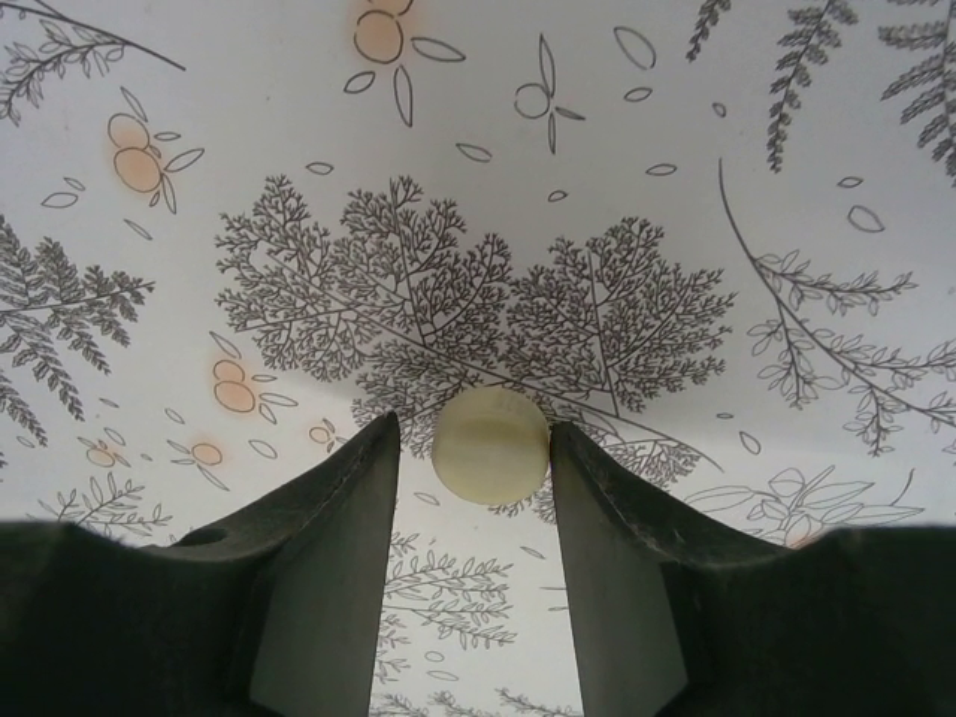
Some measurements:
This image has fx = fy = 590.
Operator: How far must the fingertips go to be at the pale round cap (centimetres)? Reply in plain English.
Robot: Around 1.2 centimeters to the pale round cap.
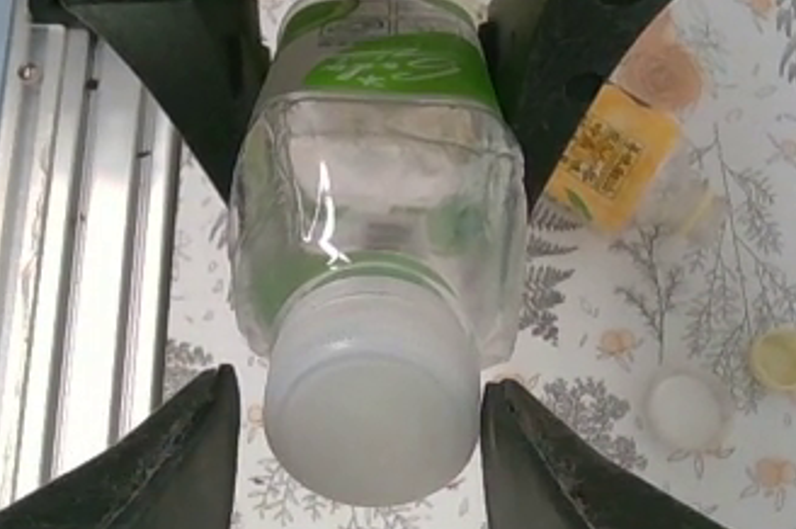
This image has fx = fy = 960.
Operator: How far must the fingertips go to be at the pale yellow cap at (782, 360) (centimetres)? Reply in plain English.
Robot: Around 38.3 centimeters to the pale yellow cap at (782, 360).
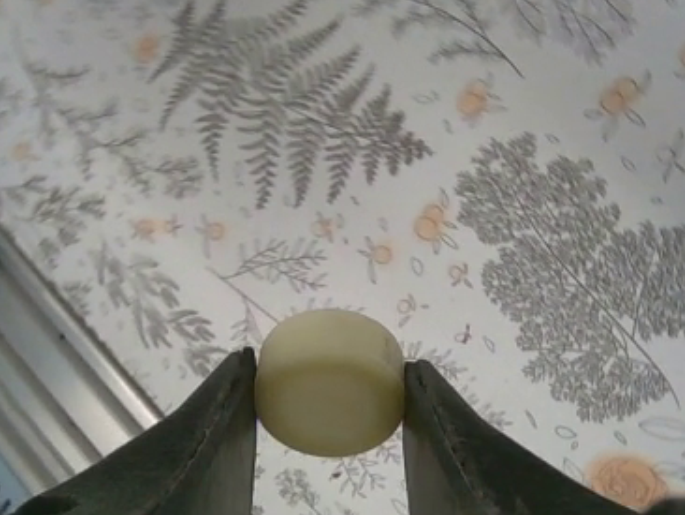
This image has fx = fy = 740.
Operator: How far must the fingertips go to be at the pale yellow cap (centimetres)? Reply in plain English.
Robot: Around 1.5 centimeters to the pale yellow cap.
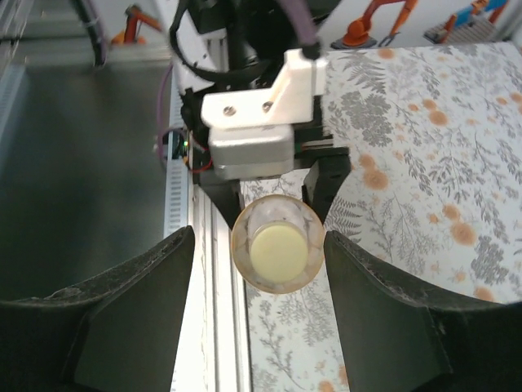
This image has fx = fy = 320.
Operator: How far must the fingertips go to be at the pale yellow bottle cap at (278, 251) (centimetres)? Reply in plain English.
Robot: Around 1.8 centimeters to the pale yellow bottle cap at (278, 251).
